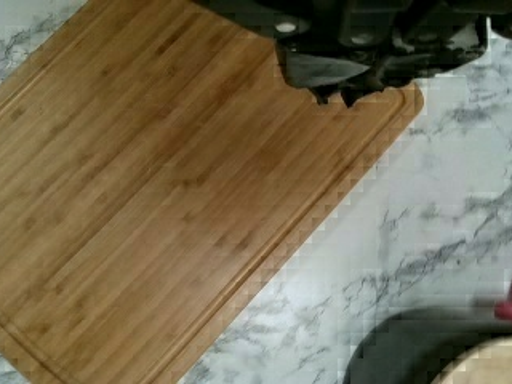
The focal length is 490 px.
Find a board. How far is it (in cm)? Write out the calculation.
Pixel: (122, 194)
Endpoints: (39, 50), (267, 279)
Apparent span = √((267 − 39)² + (279 − 50)²) = 323 px
Real span ≈ 29.4 cm
Depth = focal length × real span ÷ apparent span = 490 × 29.4 ÷ 323 = 44.6 cm
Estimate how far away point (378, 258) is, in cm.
43.5
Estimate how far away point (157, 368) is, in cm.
40.9
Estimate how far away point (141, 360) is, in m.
0.41
